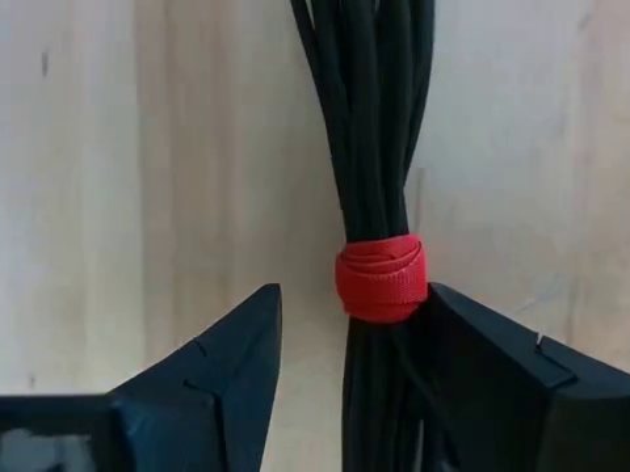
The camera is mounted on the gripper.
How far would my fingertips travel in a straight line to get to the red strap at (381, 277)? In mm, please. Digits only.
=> 13
